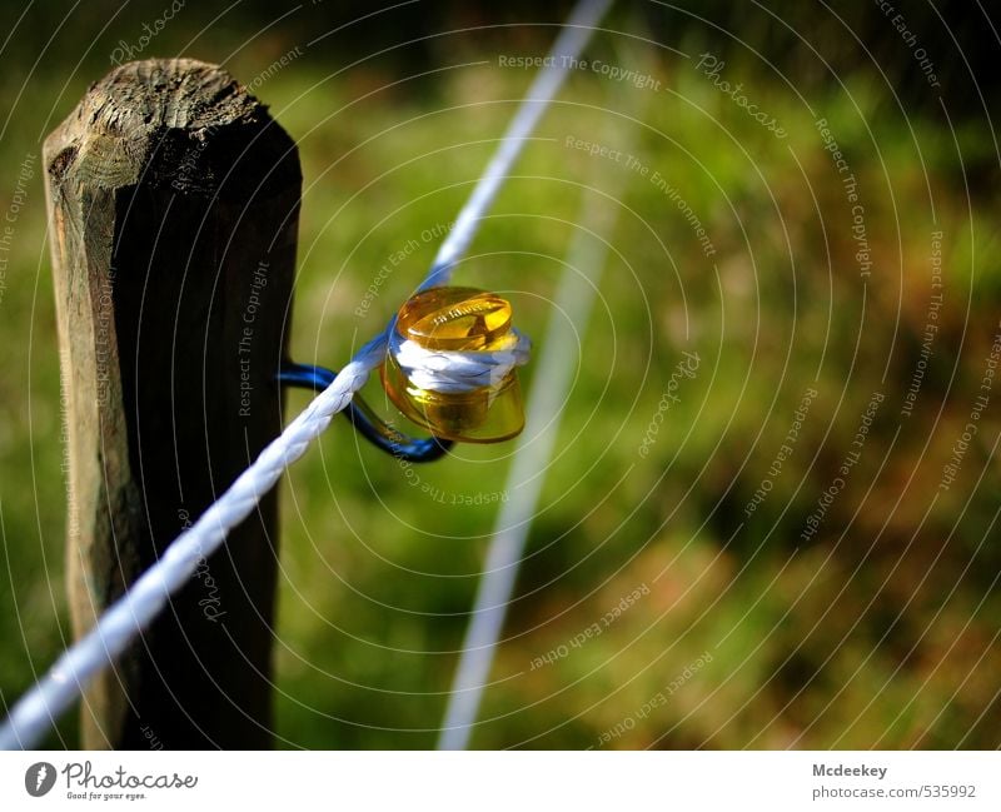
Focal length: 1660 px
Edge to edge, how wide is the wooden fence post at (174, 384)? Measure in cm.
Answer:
About 5.6 centimeters across.
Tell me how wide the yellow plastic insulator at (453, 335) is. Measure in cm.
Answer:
About 3.5 centimeters.
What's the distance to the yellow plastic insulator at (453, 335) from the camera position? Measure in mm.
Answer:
Looks like 443 millimeters.
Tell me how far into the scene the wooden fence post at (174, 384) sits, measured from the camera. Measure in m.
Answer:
Maybe 0.441 meters.
